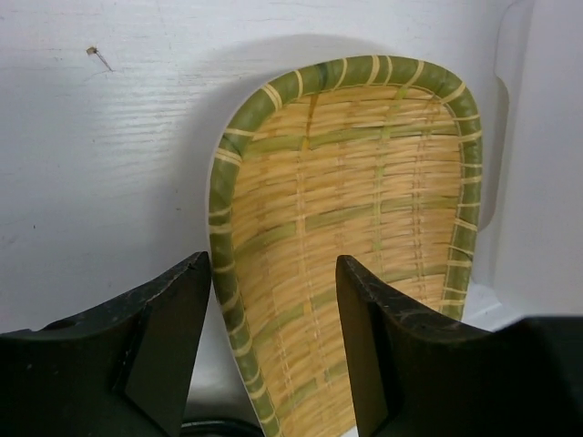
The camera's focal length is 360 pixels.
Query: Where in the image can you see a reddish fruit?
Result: Not found.
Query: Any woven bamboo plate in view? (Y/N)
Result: Y.
